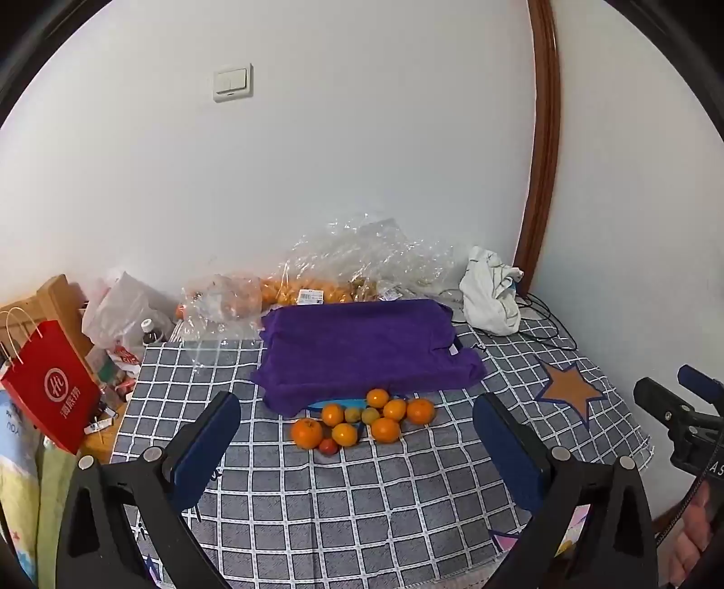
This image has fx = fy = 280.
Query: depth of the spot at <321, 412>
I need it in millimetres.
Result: 376 mm
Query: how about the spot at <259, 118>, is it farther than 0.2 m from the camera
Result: Yes
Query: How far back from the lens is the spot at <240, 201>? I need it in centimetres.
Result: 56.0 cm
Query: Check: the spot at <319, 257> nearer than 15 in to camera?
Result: No
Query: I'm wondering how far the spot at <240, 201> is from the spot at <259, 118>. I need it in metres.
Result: 0.199 m
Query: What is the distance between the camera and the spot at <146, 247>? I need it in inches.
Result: 22.0 in
